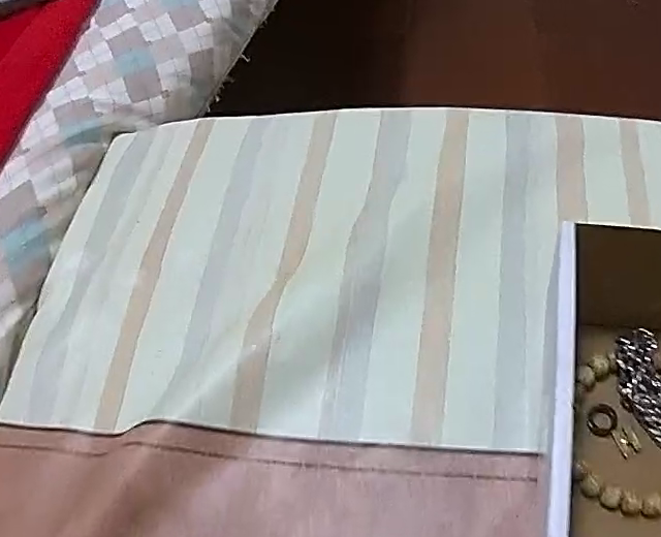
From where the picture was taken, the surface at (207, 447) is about 27 cm away.
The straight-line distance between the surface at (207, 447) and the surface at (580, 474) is 16 cm.
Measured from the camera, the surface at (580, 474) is 23 cm away.
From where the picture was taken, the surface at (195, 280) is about 33 cm away.
